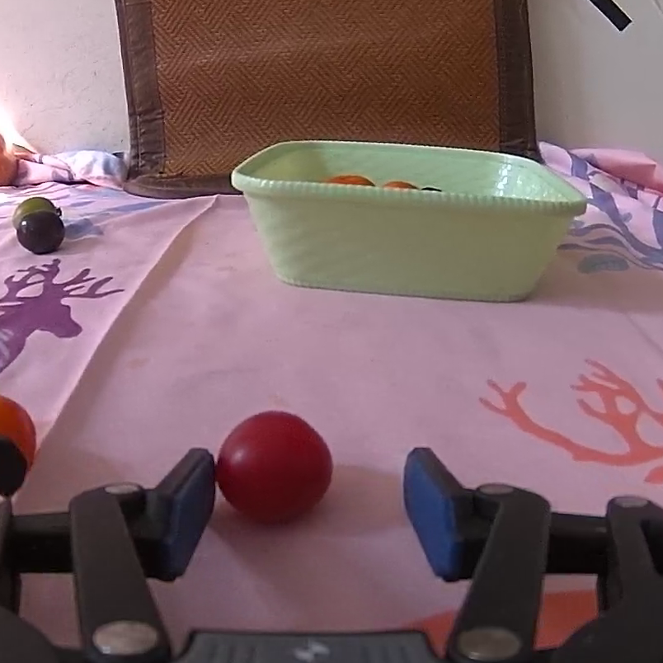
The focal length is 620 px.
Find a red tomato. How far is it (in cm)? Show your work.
Location: (272, 467)
Edge pixels: (234, 428), (312, 507)
Apparent size = sqrt((312 - 234)**2 + (507 - 428)**2) = 111 px
Real size ~ 2.9 cm
Depth = focal length * real size / apparent size = 620 * 2.9 / 111 = 16.2 cm
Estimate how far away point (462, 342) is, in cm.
25.0
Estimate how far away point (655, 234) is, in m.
0.416
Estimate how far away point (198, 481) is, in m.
0.120
